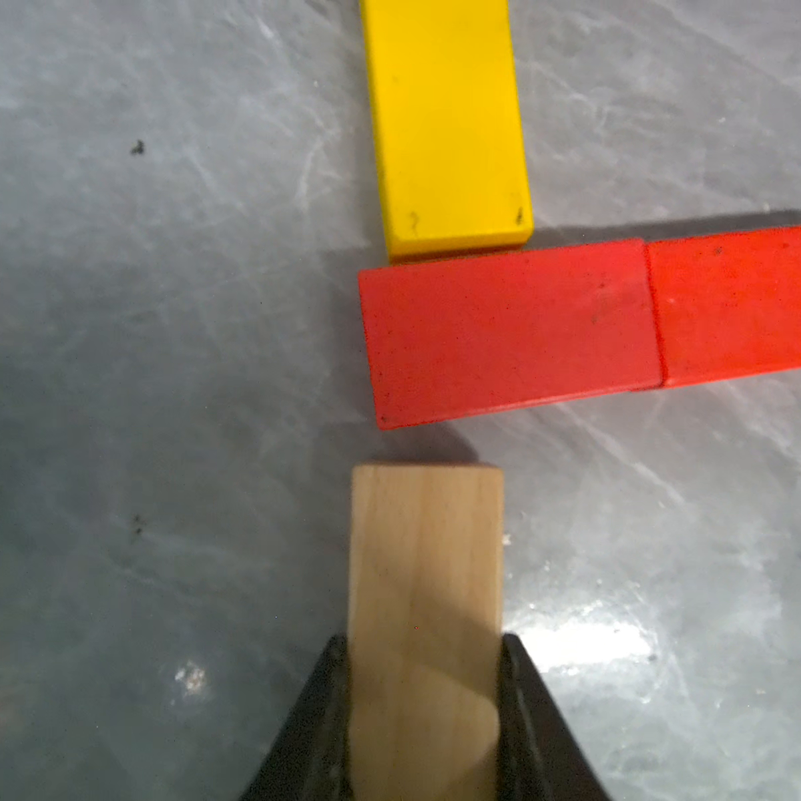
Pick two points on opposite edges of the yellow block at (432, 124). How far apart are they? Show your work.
Physical size ≈ 3.1 cm
Edges: (372, 131), (520, 114)
Apparent size = sqrt((520 - 372)^2 + (131 - 114)^2) = 149 px
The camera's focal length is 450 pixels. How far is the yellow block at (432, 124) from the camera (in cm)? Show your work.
Distance = focal length * physical size / apparent size = 450 * 3.1 / 149 = 9.4 cm
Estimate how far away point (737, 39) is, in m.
0.115
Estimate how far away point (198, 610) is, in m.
0.094
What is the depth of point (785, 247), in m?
0.099
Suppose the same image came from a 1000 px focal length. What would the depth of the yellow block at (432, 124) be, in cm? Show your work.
Distance = focal length * physical size / apparent size = 1000 * 3.1 / 149 = 20.8 cm
